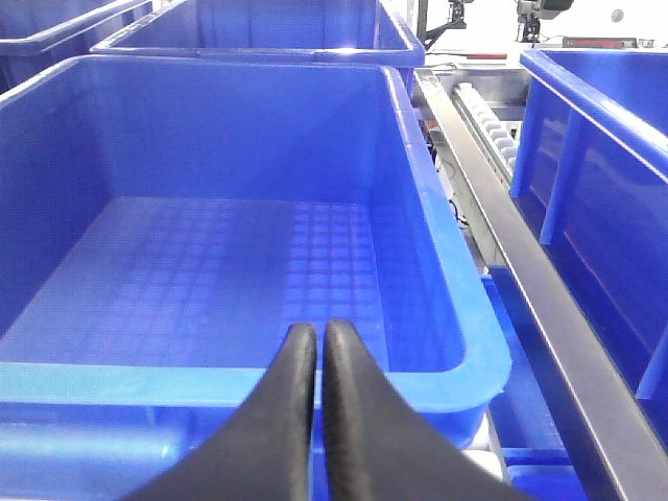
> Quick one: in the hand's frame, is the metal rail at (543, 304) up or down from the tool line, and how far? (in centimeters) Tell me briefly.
The gripper should go 11.8 cm down.
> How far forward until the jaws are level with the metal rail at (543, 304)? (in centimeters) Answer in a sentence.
The fingertips would come level with the metal rail at (543, 304) after a forward move of 22.6 cm.
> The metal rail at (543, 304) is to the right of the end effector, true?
yes
